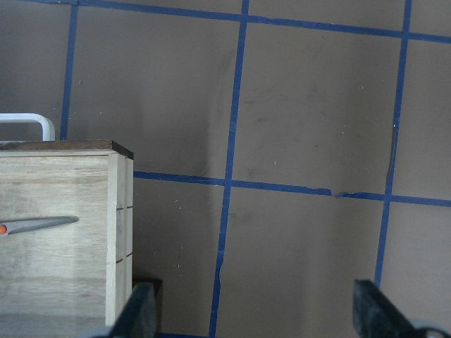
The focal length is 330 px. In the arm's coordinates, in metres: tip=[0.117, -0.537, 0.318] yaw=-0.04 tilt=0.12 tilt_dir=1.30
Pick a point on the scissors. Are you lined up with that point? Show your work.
Scissors: pixel (11, 227)
Spot straight below the gripper: (231, 211)
Gap right in the image ~ -0.248 m
Gap up in the image ~ 0.003 m
Image right, in the arm's axes = (cos(yaw), sin(yaw)) = (cos(-0.04), sin(-0.04)) = (0.999, -0.040)
Image up, in the arm's axes = (-sin(yaw), cos(yaw)) = (0.040, 0.999)
Move = gap right * image right + gap up * image up = -0.248 * (0.999, -0.040) + 0.003 * (0.040, 0.999) = (-0.248, 0.013) m
Goal = tip + move = (0.117, -0.537) + (-0.248, 0.013) = (-0.131, -0.524) m
Distance to move = sqrt((-0.248)**2 + 0.013**2) = 0.248 m
Lined up (within 0.02 m)? 0.248 >= 0.02, so no
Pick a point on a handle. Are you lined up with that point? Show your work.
Handle: pixel (24, 117)
Spot straight below the gripper: (231, 211)
Gap right in the image ~ -0.218 m
Gap up in the image ~ 0.120 m
Image right, in the arm's axes = (cos(yaw), sin(yaw)) = (cos(-0.04), sin(-0.04)) = (0.999, -0.040)
Image up, in the arm's axes = (-sin(yaw), cos(yaw)) = (0.040, 0.999)
Move = gap right * image right + gap up * image up = -0.218 * (0.999, -0.040) + 0.120 * (0.040, 0.999) = (-0.213, 0.129) m
Goal = tip + move = (0.117, -0.537) + (-0.213, 0.129) = (-0.096, -0.408) m
Distance to move = sqrt((-0.213)**2 + 0.129**2) = 0.249 m
Lined up (within 0.02 m)? 0.249 >= 0.02, so no
